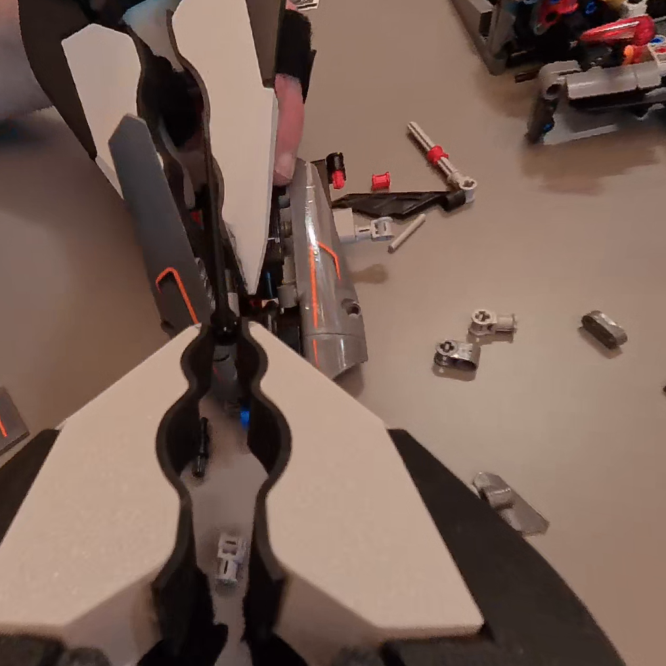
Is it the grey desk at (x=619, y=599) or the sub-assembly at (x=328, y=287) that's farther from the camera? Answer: the sub-assembly
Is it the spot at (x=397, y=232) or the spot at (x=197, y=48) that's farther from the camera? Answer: the spot at (x=397, y=232)
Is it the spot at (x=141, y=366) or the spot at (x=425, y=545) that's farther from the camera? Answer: the spot at (x=141, y=366)
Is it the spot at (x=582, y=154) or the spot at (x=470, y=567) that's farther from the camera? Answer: the spot at (x=582, y=154)
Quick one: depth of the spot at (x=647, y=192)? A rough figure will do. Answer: 257 mm
